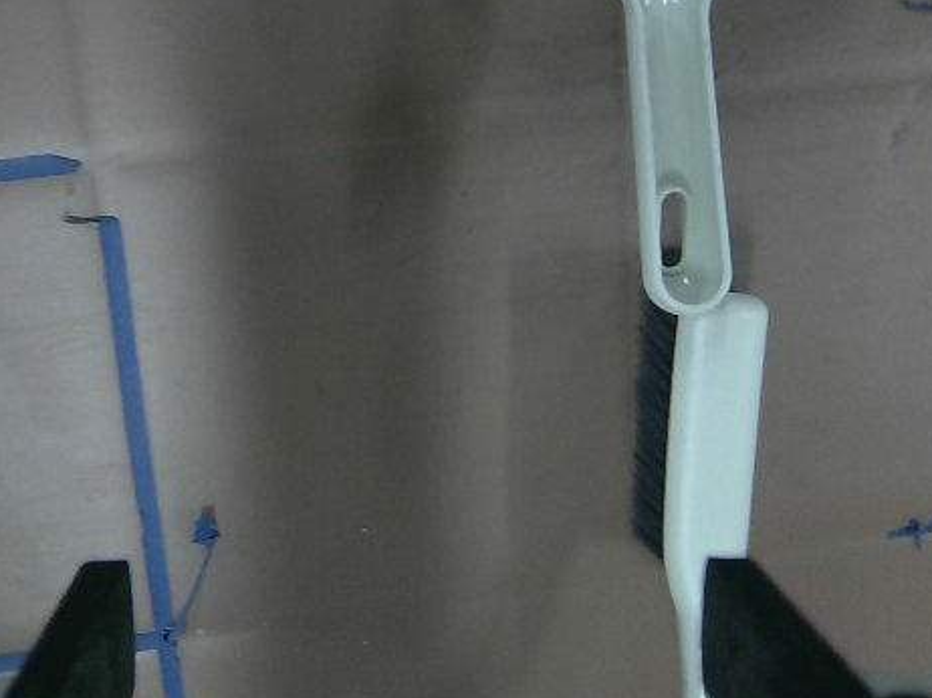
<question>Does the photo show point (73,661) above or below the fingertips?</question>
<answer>Below</answer>
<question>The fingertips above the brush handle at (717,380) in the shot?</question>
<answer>No</answer>
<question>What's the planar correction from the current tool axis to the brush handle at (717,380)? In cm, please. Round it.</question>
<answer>13 cm to the right, then 2 cm down</answer>
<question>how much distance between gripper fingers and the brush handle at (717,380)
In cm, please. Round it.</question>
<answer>Approximately 26 cm</answer>
